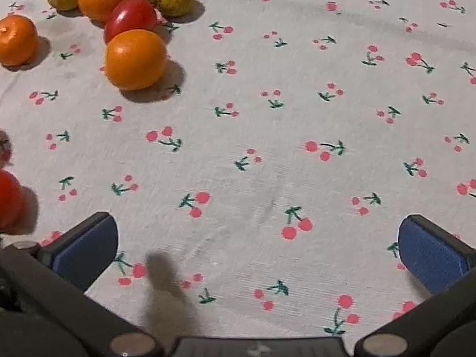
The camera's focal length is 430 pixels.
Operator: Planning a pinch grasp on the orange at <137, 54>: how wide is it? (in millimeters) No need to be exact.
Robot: 33 millimeters
